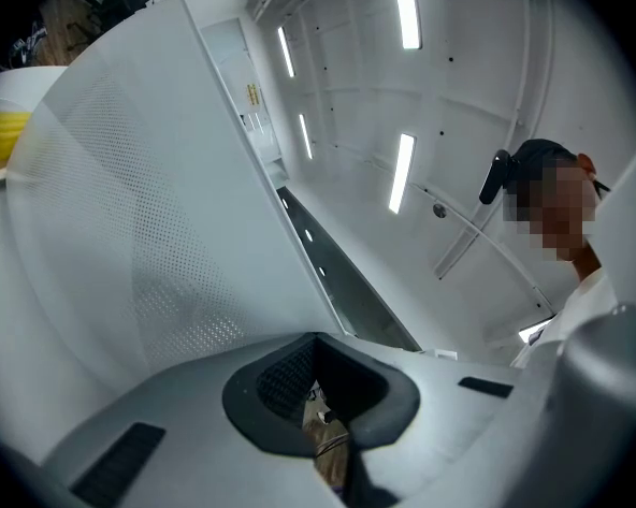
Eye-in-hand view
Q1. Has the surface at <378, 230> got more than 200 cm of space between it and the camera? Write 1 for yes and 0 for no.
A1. 1

